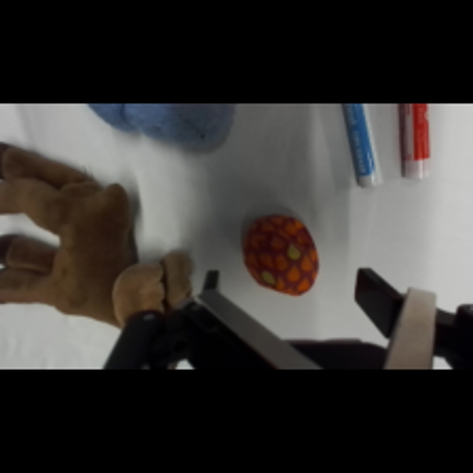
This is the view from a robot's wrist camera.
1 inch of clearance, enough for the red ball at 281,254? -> no
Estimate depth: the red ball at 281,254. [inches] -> 7.8 inches, roughly.
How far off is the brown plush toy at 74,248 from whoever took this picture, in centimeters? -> About 18.9 centimeters.
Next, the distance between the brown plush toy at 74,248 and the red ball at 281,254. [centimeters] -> Somewhere around 15.5 centimeters.
